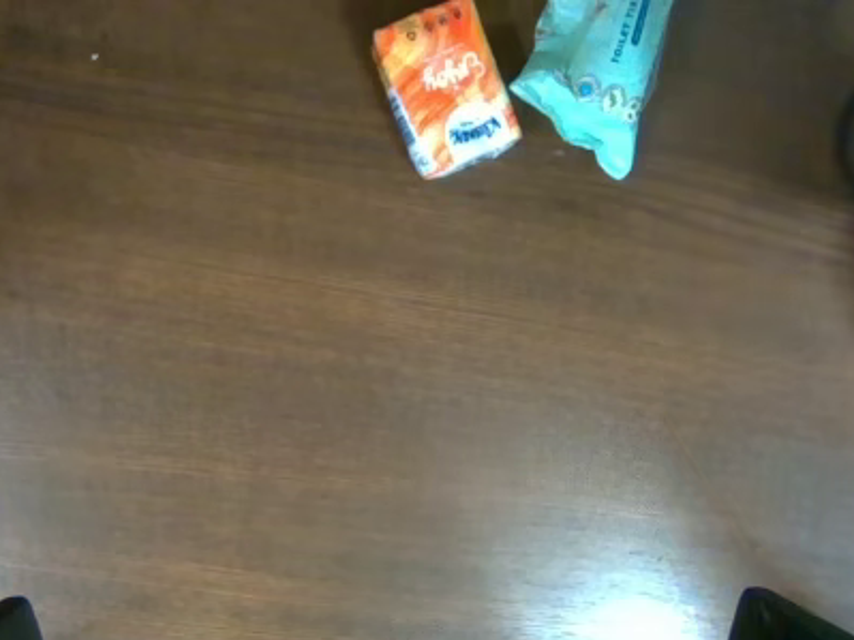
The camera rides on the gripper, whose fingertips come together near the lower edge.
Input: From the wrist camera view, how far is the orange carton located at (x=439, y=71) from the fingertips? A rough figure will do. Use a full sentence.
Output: The gap from the gripper tips to the orange carton is around 0.31 m.
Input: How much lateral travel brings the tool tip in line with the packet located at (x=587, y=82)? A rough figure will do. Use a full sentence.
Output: The side offset from the fingertips to the packet located at (x=587, y=82) works out to 0.10 m to the right.
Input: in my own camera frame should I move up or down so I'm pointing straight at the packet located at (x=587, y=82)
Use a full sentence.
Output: To face the packet located at (x=587, y=82) head-on, the arm should shift in its camera frame up.
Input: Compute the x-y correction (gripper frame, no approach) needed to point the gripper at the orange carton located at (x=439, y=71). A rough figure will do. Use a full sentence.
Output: Move the gripper 0.02 m to the right and 0.06 m up.
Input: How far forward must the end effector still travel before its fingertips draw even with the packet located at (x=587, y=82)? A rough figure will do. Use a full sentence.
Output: The forward offset of the packet located at (x=587, y=82) from the gripper's fingertips along the approach axis is 0.30 m.
